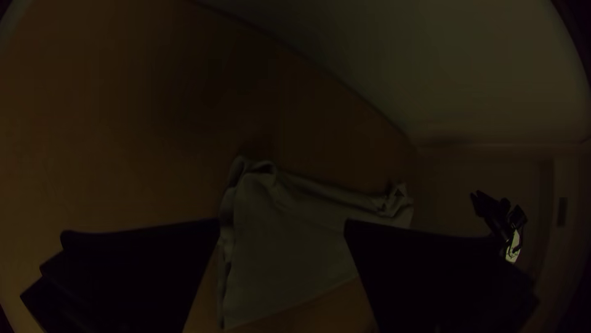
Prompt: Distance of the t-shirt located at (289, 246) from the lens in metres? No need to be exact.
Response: About 0.26 m.

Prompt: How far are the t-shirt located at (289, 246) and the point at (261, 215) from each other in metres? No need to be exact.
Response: About 0.06 m.

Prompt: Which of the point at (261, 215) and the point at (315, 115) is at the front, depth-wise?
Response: The point at (261, 215).

